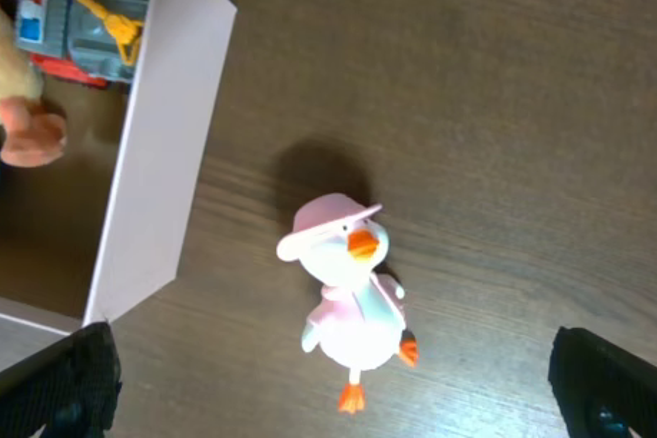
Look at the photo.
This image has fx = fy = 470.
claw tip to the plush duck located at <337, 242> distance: 6.4 inches.
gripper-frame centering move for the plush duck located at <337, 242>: 0.1 inches left; 2.7 inches down.
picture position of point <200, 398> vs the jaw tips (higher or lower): Lower.
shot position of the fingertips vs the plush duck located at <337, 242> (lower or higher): Lower.
